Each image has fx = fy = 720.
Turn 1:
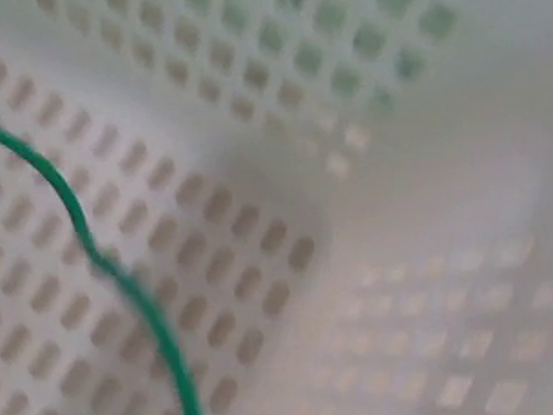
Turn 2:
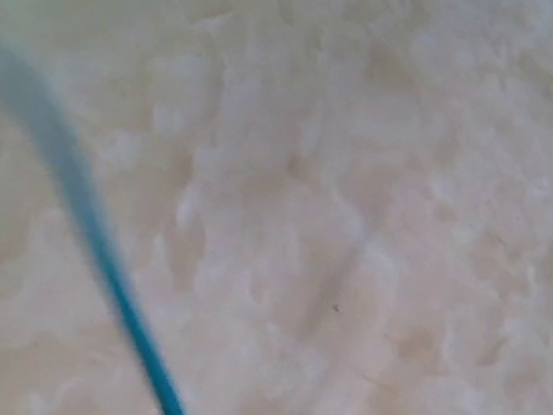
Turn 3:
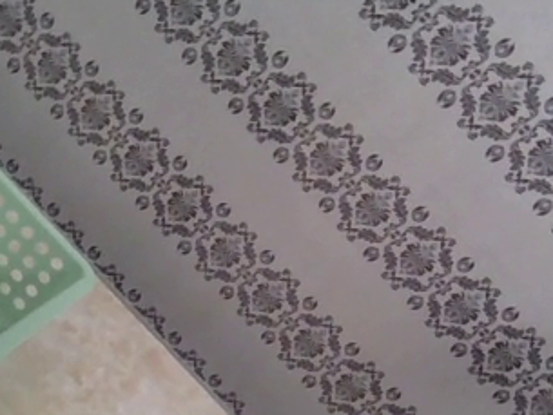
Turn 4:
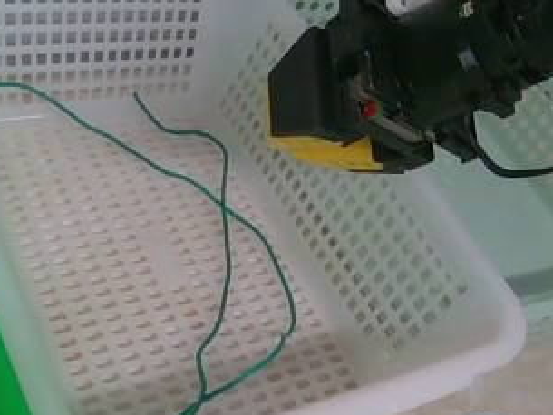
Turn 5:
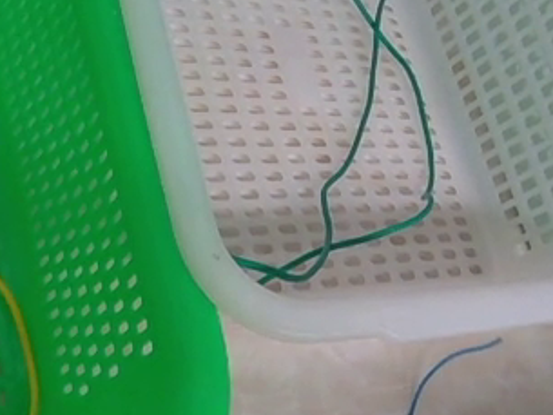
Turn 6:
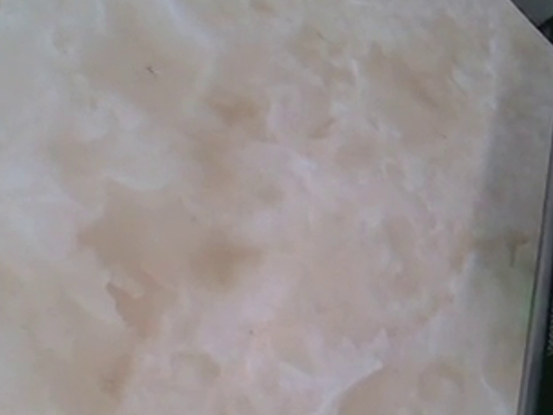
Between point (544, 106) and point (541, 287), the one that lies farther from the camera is point (544, 106).
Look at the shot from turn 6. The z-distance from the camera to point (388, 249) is 30.5 cm.
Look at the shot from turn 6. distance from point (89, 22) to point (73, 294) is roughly 10.8 cm
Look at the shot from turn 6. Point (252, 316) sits 24.3 cm from the camera.
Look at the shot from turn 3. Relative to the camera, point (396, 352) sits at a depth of 66.3 cm.
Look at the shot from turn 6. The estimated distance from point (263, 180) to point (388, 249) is 6.5 cm.
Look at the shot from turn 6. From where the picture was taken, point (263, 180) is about 27.8 cm away.
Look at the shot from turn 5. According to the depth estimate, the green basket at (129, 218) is 21.7 cm from the camera.
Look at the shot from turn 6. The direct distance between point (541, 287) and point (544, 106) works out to 14.5 cm.
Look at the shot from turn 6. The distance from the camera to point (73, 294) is 20.6 cm.
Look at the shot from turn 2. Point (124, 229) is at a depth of 23.4 cm.
